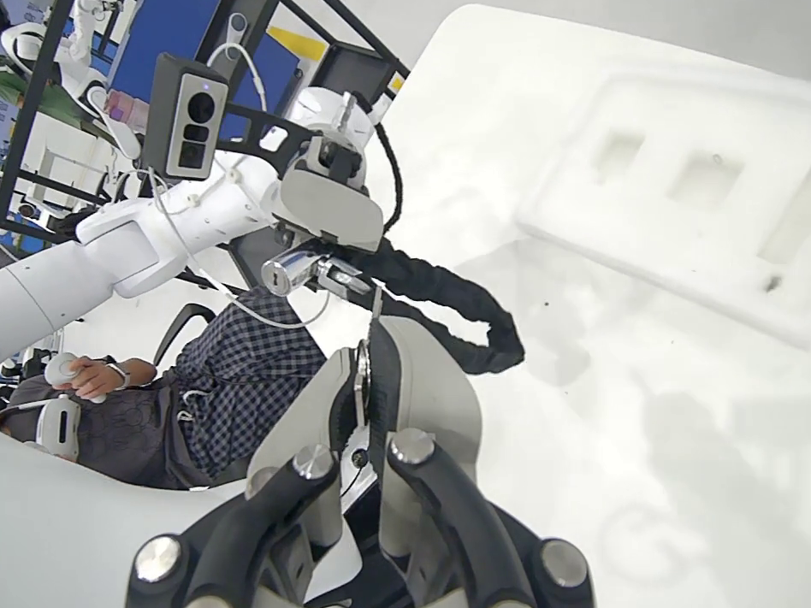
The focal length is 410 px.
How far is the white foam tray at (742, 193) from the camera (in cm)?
37.4
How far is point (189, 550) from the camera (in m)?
0.07
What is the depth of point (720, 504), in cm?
35.1
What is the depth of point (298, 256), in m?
0.20
